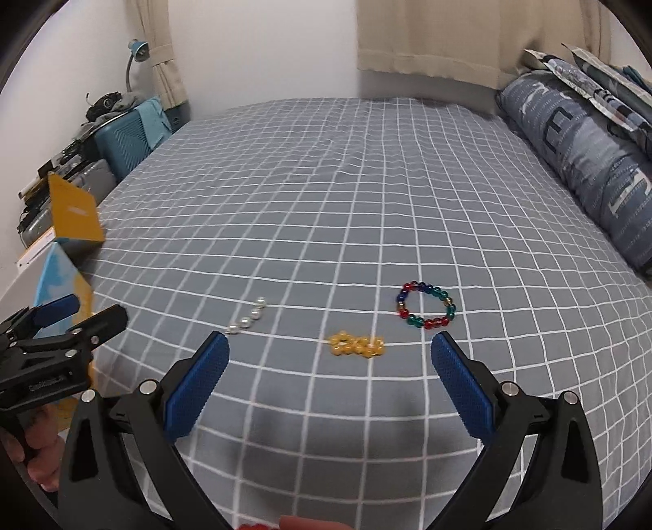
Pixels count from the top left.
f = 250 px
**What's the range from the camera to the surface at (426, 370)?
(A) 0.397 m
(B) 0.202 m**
(B) 0.202 m

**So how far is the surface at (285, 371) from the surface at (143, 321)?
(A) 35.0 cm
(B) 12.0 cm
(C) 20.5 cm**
(C) 20.5 cm

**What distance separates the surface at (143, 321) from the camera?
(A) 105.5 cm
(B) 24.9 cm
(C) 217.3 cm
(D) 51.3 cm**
(B) 24.9 cm

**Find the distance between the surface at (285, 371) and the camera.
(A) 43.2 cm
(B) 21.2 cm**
(B) 21.2 cm

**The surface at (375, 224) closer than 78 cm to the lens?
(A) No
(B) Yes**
(B) Yes

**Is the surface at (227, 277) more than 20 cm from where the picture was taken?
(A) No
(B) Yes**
(B) Yes

